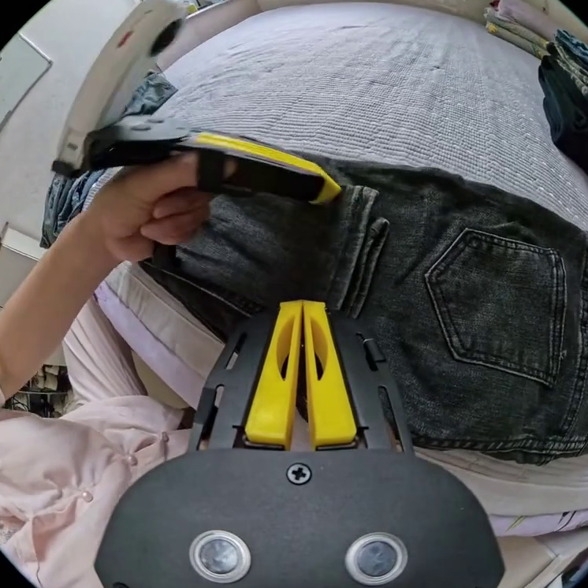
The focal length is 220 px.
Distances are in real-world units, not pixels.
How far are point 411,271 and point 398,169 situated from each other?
0.328 feet

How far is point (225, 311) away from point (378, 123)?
12.40 inches

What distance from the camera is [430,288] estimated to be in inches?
6.10

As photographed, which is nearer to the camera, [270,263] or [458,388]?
[458,388]

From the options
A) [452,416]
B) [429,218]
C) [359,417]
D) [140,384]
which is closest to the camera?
[359,417]

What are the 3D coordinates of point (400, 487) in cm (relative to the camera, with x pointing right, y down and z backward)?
(2.5, 4.7, -3.7)

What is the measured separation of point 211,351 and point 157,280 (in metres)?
0.127

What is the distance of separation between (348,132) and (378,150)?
0.173 ft

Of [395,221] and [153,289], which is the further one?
[153,289]

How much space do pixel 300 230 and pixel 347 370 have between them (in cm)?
15.3

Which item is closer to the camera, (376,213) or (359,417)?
(359,417)

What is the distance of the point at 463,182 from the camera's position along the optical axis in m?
0.154

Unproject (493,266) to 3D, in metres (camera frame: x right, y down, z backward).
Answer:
(0.166, -0.025, -0.138)

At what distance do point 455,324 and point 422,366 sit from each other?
4.2 centimetres

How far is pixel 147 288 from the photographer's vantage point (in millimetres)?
276

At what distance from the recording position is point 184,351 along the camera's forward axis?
23.5 cm

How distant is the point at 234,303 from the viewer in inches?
8.24

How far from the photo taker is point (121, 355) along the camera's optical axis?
447mm

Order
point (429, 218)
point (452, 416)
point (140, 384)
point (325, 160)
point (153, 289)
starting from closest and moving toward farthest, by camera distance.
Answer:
point (452, 416), point (429, 218), point (325, 160), point (153, 289), point (140, 384)

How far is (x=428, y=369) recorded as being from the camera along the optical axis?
0.464 feet

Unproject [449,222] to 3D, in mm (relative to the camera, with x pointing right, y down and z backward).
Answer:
(135, -63, -158)

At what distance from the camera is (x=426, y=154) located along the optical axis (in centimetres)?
20.7

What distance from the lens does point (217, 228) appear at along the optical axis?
0.235m
